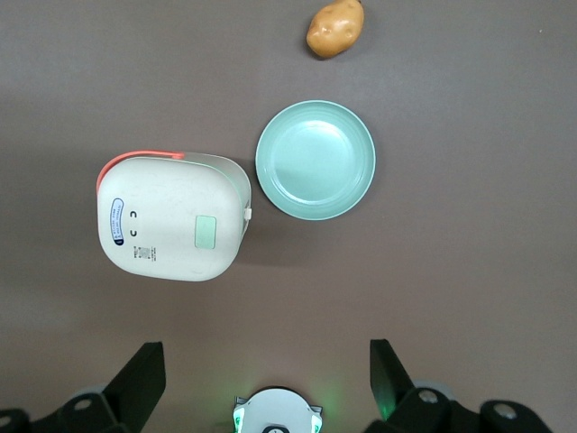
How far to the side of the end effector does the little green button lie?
4.1 inches to the left
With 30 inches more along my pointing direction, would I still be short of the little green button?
no
